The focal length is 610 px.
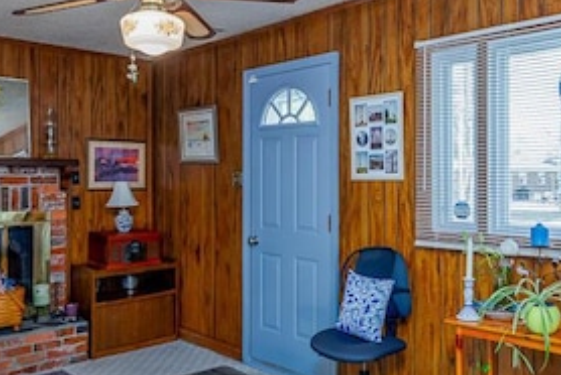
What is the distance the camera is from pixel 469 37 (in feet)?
10.3

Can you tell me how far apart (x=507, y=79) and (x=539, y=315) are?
1206 mm

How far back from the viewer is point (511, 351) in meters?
3.00

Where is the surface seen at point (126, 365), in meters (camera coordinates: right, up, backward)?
(-1.14, -1.32, -4.57)

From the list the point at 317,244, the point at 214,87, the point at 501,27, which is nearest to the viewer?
the point at 501,27

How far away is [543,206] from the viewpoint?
9.39 ft

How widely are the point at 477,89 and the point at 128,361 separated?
324 cm

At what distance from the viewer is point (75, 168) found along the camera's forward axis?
4996mm

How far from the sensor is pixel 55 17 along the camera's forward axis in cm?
413

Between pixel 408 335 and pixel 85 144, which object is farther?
pixel 85 144

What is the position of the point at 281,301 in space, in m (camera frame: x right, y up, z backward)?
(0.01, -0.80, -4.27)

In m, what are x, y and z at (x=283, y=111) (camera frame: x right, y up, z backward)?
(0.03, 0.53, -4.24)

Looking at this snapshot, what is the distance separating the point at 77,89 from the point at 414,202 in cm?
317

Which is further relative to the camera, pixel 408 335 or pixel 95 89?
pixel 95 89

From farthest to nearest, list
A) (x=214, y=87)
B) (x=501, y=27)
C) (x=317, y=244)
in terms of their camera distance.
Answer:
(x=214, y=87), (x=317, y=244), (x=501, y=27)

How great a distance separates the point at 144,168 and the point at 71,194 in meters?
0.70

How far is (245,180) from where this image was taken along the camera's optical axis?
4.56m

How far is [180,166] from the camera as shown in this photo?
17.3 feet

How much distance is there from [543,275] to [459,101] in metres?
1.00

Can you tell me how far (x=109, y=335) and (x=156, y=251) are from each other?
2.71 ft

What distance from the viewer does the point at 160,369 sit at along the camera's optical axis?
175 inches

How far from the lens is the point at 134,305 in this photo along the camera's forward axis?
5021 mm

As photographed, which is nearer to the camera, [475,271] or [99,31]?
[475,271]
